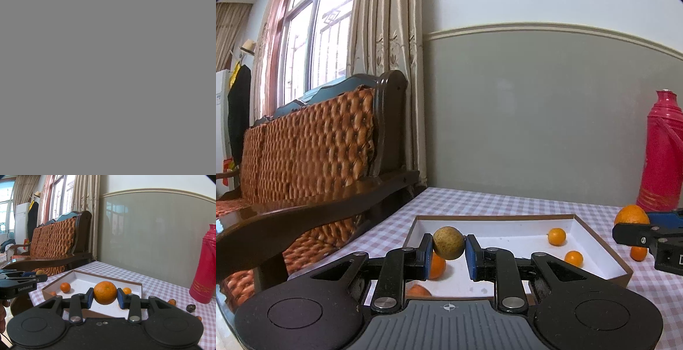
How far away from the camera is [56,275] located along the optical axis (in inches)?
19.67

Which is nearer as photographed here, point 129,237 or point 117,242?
point 129,237

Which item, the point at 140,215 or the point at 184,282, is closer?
the point at 184,282

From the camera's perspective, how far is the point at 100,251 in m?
0.811

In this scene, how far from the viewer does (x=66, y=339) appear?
0.123 ft

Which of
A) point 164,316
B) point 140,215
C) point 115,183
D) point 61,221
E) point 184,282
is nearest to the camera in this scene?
point 164,316

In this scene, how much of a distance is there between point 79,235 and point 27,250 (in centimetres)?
191.7

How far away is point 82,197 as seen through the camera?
691mm

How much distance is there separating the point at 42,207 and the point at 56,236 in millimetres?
1221

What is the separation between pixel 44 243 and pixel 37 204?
140.6cm

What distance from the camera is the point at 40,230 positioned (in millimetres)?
1254

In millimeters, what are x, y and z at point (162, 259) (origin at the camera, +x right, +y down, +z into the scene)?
(329, -41, 521)

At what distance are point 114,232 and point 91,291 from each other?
63.3 cm

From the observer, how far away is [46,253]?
93.6 cm

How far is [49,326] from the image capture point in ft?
0.142

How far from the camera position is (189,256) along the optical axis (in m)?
0.412

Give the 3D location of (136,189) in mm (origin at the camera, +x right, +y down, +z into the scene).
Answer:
(202, -505, 496)

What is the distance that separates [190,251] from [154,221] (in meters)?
0.271

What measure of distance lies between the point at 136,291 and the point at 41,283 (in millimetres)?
433

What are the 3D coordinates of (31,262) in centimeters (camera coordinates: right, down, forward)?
(-37.6, -2.0, 40.4)

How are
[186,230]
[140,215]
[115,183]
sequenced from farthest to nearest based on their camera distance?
1. [115,183]
2. [140,215]
3. [186,230]

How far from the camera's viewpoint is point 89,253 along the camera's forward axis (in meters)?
0.762

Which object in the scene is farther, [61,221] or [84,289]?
[61,221]
